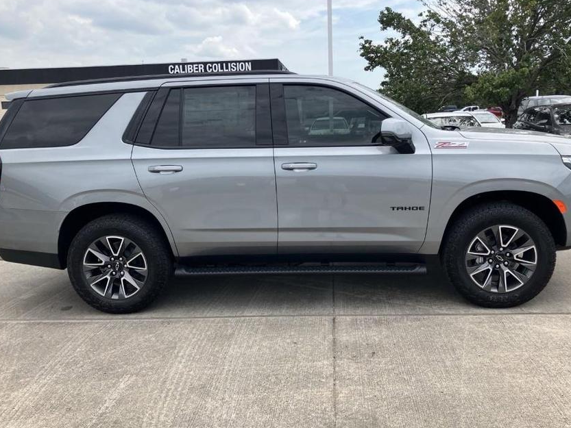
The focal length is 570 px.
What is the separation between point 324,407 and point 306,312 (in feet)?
5.00

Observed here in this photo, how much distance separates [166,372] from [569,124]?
13.1 meters

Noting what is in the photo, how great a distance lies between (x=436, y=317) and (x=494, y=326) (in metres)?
0.44

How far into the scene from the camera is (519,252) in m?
4.42

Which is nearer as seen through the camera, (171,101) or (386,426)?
(386,426)

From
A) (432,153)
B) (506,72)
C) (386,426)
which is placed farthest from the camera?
(506,72)

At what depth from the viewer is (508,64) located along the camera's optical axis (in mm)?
19563

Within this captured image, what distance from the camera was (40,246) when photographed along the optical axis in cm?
468

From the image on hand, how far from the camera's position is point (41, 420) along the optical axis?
3.12m

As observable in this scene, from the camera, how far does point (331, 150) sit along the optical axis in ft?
14.5

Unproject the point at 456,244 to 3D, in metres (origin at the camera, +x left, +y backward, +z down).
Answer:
(-1.33, -4.42, 0.23)

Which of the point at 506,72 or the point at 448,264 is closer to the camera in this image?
the point at 448,264

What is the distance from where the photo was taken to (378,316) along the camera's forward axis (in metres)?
4.51

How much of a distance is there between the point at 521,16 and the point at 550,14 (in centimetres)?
106

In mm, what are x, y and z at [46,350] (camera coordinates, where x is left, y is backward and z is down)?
(1708, -4075, 977)

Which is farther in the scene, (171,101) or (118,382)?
(171,101)

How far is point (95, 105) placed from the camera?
4.71 meters

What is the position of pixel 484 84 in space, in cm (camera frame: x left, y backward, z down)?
(-639, -1825, -416)

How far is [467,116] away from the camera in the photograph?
15082 millimetres

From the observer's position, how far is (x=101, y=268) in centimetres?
468

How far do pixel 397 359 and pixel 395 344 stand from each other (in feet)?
0.83

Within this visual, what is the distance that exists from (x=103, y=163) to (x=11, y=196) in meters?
0.83

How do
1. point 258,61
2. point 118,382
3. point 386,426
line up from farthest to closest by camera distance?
point 258,61
point 118,382
point 386,426
